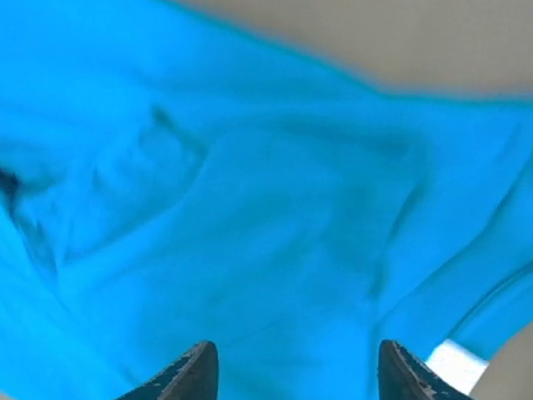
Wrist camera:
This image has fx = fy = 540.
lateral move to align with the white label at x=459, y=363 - right by 7.7 centimetres
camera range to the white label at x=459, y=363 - 26.5 centimetres
